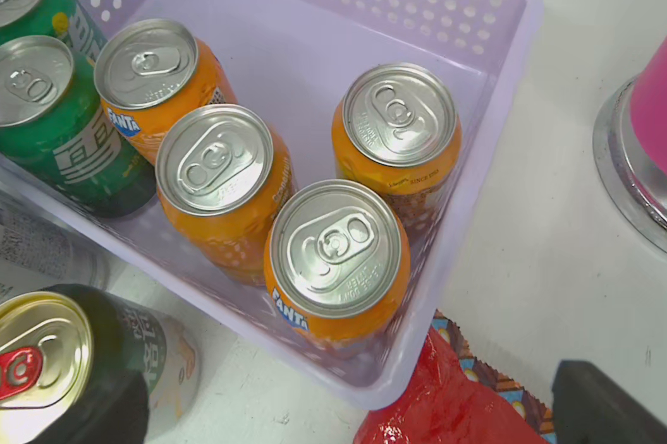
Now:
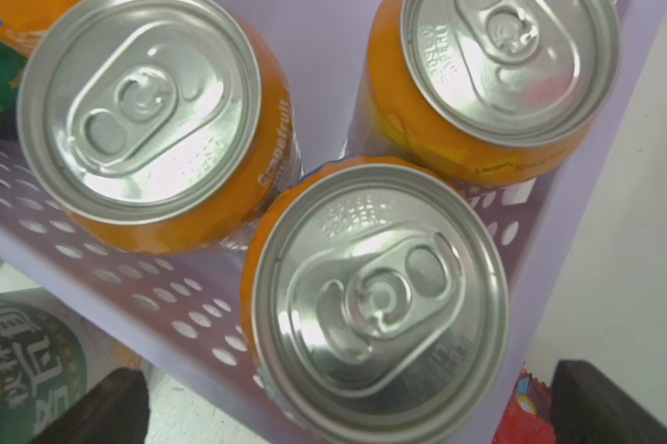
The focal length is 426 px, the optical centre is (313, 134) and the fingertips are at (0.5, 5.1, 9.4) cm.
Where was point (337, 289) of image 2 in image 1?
[312, 242]
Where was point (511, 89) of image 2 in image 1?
[401, 140]
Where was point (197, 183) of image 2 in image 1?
[241, 196]
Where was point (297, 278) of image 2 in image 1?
[291, 239]
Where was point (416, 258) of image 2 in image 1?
[353, 224]
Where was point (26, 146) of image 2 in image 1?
[159, 183]
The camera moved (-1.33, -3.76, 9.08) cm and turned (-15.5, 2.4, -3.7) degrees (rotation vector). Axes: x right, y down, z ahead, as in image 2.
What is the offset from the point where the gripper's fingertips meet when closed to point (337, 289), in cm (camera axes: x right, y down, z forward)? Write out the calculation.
Match in image 1: (312, 242)
Lens distortion: small
With the camera's turn undone = (312, 242) rotated by (15.5, -2.4, 3.7) degrees = (291, 124)
Shift in y = 124 − 289 = -165 px
Pixels from centre = 124 − 134 = -10 px
Depth = (focal length × move down − pixels from centre × move ahead) / shift = (426 × (-3.76) − (-10) × 9.08) / (-165) = (-1601.76 − (-90.8)) / (-165) = -1510.96 / (-165) = 9.2 cm
Right of the camera ≈ 0.5 cm
Down from the camera ≈ 3.1 cm
From the fingertips = (right, down, depth) − fingertips = (0.5, 3.1, 9.2) − (0.5, 5.1, 9.4) = (0.0, -2.0, -0.2) cm
Would the fingertips close on that exact spot? no
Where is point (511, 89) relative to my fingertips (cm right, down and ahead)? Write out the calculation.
Match in image 1: (401, 140)
Lens distortion: small
With the camera's turn undone = (401, 140) rotated by (15.5, -2.4, 3.7) degrees = (388, 28)
Shift in x = 388 − 511 = -123 px
Pixels from centre = 388 − 313 = 75 px
Depth = (focal length × move right − pixels from centre × move ahead) / shift = (426 × (-1.33) − 75 × 9.08) / (-123) = (-566.58 − 681) / (-123) = -1247.58 / (-123) = 10.1 cm
Right of the camera = (x − centre x) × depth / focal length = (511 − 313) × 10.1 / 426 = 4.7 cm
Down from the camera = (y − centre y) × depth / focal length = (89 − 134) × 10.1 / 426 = -1.1 cm
From the fingertips = (right, down, depth) − fingertips = (4.7, -1.1, 10.1) − (0.5, 5.1, 9.4) = (4.2, -6.2, 0.7) cm
Would the fingertips close on that exact spot? no
